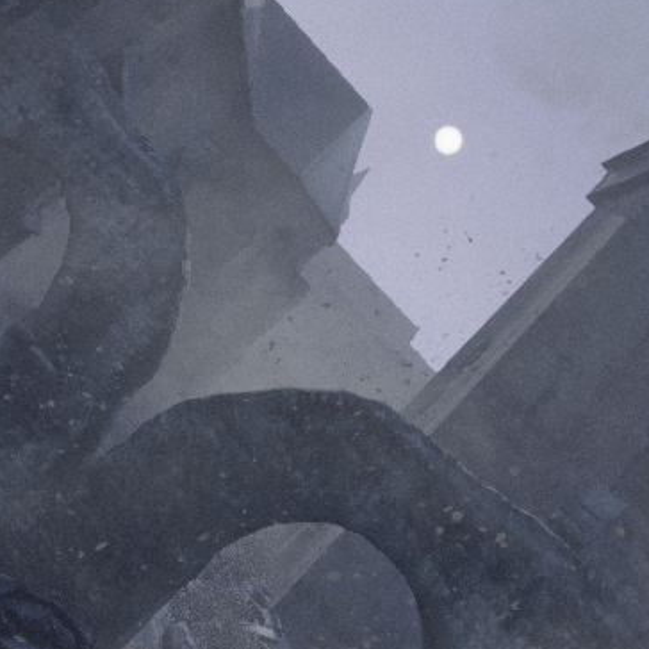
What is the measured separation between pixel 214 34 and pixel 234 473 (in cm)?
935

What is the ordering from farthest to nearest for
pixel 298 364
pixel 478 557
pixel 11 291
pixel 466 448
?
1. pixel 298 364
2. pixel 11 291
3. pixel 466 448
4. pixel 478 557

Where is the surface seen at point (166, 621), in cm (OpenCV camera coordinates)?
(-207, 400, 914)

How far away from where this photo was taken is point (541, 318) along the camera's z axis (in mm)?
13019

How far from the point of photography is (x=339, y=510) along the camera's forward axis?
6.41 m

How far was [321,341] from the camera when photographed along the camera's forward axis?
116 feet

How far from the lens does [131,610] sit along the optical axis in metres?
6.38

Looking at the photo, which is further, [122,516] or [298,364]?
[298,364]

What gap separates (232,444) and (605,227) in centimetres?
1217

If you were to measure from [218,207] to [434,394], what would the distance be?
9174 mm

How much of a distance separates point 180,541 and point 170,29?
812 centimetres

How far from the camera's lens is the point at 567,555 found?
6.65 m

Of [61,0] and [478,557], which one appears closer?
[478,557]

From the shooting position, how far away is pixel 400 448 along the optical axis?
648cm

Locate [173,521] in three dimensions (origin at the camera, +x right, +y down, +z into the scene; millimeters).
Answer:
(-1434, 1902, 6425)

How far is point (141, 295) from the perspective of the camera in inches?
302

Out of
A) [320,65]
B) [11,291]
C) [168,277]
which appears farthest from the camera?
[320,65]

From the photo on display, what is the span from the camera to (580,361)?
1309 cm

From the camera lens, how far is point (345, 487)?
6.44 metres

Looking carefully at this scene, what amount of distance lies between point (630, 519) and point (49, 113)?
1166 centimetres

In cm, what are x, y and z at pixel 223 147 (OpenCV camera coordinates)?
(-315, -577, 1834)

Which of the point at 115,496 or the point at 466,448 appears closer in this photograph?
the point at 115,496

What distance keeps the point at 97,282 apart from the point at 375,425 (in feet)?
12.9
